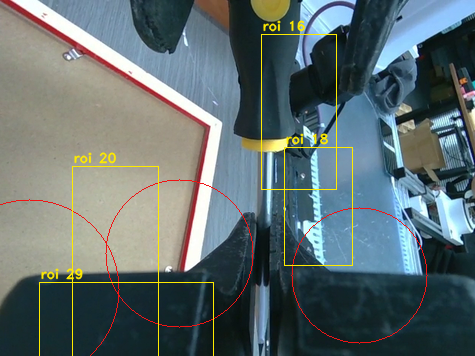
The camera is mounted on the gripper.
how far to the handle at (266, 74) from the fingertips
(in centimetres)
7.0 centimetres

